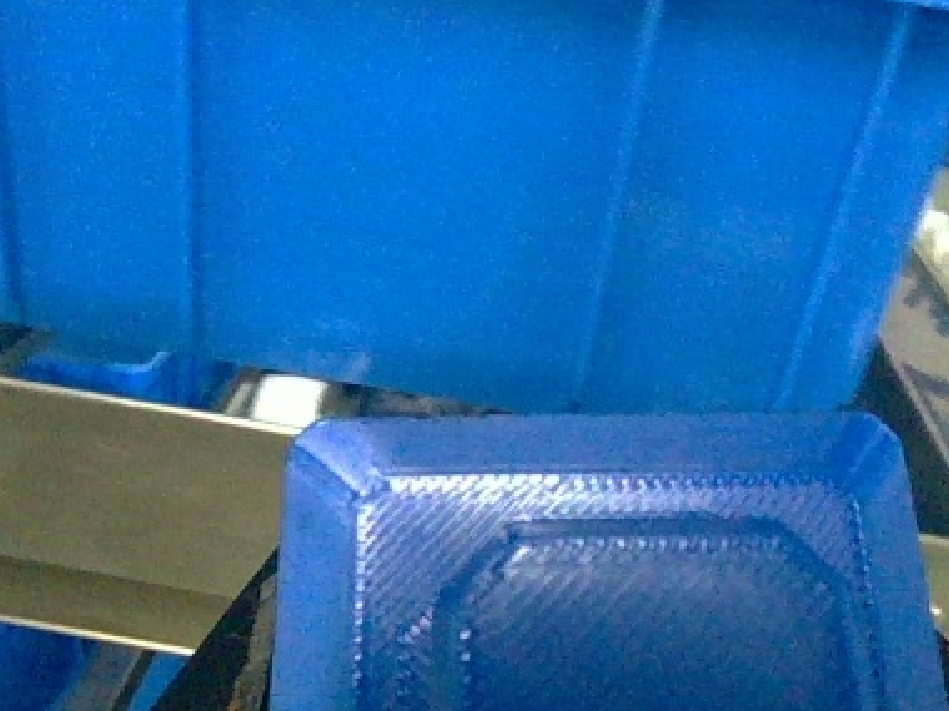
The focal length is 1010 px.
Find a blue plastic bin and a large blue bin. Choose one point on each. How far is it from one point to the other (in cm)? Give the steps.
Blue plastic bin: pixel (608, 664), depth ~ 6.4 cm
Large blue bin: pixel (493, 123), depth ~ 29.5 cm
Gap in the image plane ~ 8.6 cm
Depth gap = 29.5 - 6.4 = 23.1 cm
Straight-line distance = sqrt(gap in the image plane**2 + depth gap**2) = sqrt(8.6**2 + 23.1**2) = 24.6 cm
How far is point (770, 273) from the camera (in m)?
0.315
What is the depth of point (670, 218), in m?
0.308
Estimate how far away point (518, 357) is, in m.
0.335
